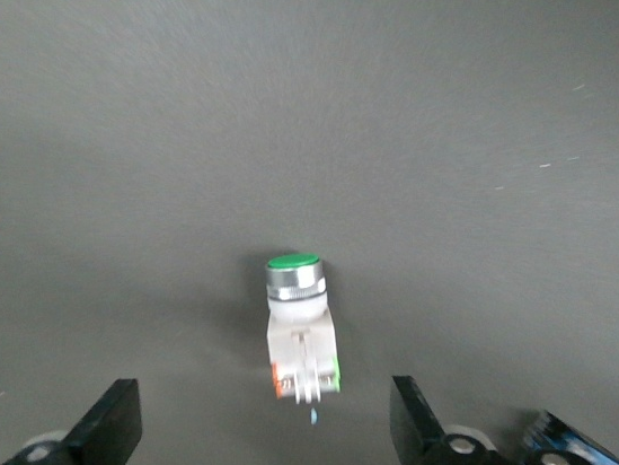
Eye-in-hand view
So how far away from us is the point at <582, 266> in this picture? The distance between the lens and the point at <582, 266> is 23.1 cm.
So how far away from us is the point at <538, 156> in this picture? The distance between the lens and the point at <538, 156> is 22.2 cm.
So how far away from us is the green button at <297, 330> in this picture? The distance between the lens and the green button at <297, 330> is 19.3 cm.
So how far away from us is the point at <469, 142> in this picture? The distance between the lens and the point at <469, 142> is 22.0 cm.
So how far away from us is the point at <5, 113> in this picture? The distance between the lens and the point at <5, 113> is 20.7 cm.
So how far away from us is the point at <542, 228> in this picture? The distance between the lens and the point at <542, 228> is 22.7 cm.
